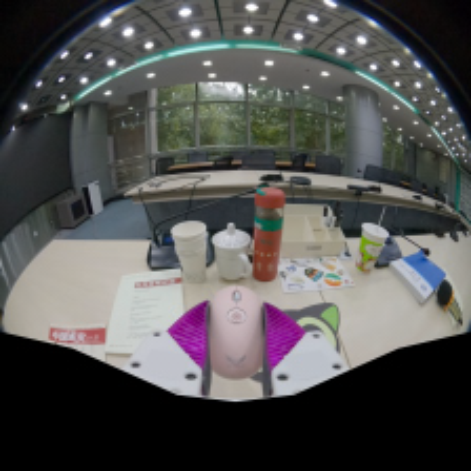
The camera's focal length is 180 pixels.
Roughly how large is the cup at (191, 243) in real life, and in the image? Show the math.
Actual size ≈ 15.5 cm
Opposite edges: (186, 221), (200, 283)
Size in pixels = √((200 − 186)² + (283 − 221)²) = 64 px
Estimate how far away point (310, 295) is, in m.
0.393
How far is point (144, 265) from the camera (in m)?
0.505
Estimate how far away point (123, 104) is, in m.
3.375
